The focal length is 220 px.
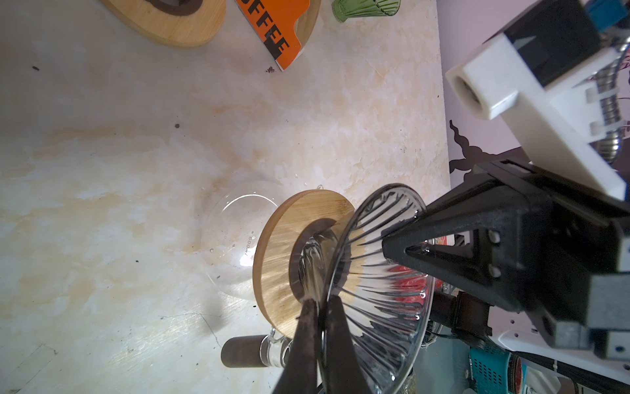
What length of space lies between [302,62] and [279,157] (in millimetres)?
131

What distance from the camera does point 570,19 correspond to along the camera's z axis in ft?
0.30

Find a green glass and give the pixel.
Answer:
(364,7)

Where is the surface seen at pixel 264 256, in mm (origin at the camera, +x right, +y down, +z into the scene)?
(-33, 40, 136)

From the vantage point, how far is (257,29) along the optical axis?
255mm

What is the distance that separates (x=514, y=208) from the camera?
11.0 cm

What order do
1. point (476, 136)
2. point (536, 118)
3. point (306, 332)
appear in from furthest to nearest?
point (476, 136), point (536, 118), point (306, 332)

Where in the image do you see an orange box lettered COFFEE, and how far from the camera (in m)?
[280, 30], 0.244 m

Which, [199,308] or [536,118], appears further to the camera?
[199,308]

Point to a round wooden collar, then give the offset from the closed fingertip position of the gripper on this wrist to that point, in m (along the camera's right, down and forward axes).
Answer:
(280, 259), offset (-0.024, -0.007, 0.048)

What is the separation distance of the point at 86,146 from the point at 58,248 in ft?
0.23

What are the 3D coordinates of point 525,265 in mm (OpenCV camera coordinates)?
(110, 39, 116)

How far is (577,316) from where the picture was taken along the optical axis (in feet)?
0.32

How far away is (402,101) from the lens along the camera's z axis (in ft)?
1.58

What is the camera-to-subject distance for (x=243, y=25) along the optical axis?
0.25 meters

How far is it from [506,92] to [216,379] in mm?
323

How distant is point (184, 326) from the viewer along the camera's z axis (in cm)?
21.0

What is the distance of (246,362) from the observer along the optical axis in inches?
7.07

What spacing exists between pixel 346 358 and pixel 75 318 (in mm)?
220

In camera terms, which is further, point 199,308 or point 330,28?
point 330,28
